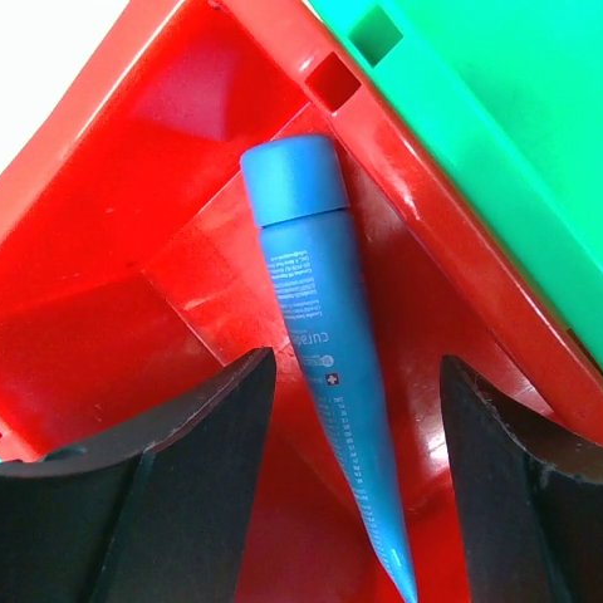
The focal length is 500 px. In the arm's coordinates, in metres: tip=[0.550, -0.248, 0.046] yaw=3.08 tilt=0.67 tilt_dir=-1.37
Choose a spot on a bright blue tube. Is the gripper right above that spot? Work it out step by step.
Bright blue tube: pixel (292, 175)
Going straight down, the gripper lands at: (355, 363)
Gap right in the image ≈ -0.017 m
Gap up in the image ≈ 0.055 m
Image right, in the arm's axes = (cos(yaw), sin(yaw)) = (cos(3.08), sin(3.08)) = (-0.998, 0.062)
Image up, in the arm's axes = (-sin(yaw), cos(yaw)) = (-0.062, -0.998)
Move = gap right × image right + gap up × image up = -0.017 × (-0.998, 0.062) + 0.055 × (-0.062, -0.998) = (0.014, -0.056) m
Goal = tip + move = (0.550, -0.248) + (0.014, -0.056) = (0.564, -0.304) m
Distance to move = √(0.014² + (-0.056)²) = 0.058 m
Lined up (within 0.02 m)? 0.058 ≥ 0.02, so no
